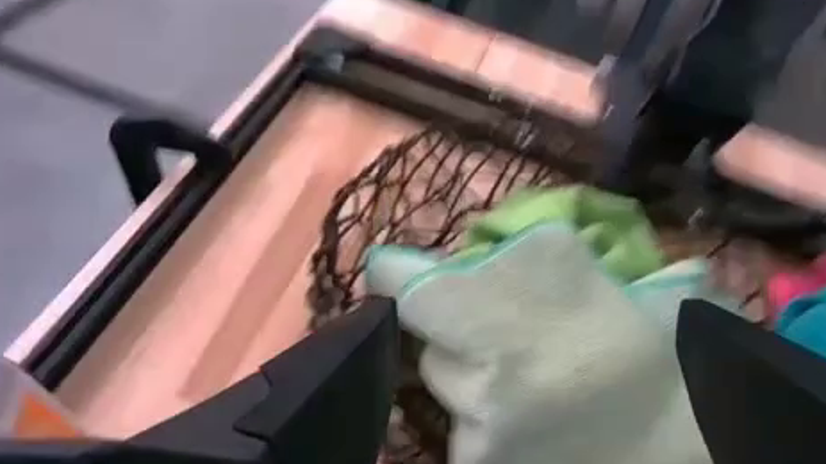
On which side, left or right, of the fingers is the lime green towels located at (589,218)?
right
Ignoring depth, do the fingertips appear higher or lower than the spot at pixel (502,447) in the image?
higher
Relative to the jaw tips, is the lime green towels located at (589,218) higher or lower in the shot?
higher
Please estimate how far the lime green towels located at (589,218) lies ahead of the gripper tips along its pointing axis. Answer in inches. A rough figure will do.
12 in
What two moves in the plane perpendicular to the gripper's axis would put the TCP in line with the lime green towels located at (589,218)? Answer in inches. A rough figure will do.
right 2 in and down 3 in
